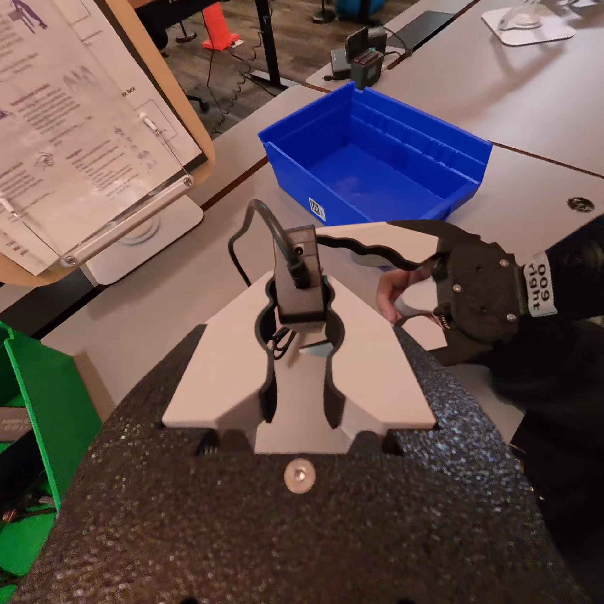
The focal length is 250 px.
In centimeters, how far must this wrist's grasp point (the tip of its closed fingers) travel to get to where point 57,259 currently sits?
36.6

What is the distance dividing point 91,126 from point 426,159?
19.10 inches

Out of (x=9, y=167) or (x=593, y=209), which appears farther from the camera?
(x=593, y=209)

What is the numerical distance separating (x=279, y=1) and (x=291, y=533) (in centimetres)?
476.4

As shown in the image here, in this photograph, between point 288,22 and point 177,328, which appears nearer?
point 177,328

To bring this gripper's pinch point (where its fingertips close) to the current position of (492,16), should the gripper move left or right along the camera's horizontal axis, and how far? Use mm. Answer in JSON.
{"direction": "right", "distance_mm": 548}

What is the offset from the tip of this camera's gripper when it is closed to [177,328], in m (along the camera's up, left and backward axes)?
(-0.055, 0.192, -0.238)

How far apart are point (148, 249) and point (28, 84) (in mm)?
237

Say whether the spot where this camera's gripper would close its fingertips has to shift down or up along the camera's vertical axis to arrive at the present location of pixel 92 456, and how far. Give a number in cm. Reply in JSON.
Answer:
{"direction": "down", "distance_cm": 4.9}

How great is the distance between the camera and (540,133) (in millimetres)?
489

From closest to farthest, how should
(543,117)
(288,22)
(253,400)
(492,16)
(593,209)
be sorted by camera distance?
1. (253,400)
2. (593,209)
3. (543,117)
4. (492,16)
5. (288,22)

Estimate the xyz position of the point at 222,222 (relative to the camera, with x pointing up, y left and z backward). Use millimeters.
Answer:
(151, 151, -483)

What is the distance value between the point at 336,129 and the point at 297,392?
497 mm

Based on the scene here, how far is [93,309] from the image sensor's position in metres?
0.426

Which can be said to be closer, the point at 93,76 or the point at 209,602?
the point at 209,602

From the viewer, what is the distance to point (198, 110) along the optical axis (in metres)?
2.128

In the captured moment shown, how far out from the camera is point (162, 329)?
393 mm

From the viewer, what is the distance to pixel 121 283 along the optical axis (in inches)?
17.52

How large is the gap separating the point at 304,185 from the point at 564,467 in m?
0.474

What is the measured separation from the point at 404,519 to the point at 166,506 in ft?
0.139

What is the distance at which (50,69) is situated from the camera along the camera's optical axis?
28.8cm

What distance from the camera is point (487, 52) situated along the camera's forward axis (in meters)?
0.653

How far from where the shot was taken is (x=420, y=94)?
23.68 inches

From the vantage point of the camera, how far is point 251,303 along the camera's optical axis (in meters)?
0.107

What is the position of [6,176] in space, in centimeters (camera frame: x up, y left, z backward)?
(14.5, 34.1, -29.2)

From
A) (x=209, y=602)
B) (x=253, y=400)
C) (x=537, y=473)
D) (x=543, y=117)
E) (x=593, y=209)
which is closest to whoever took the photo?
(x=209, y=602)

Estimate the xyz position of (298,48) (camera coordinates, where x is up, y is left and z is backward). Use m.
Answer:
(2.429, 0.038, -2.433)
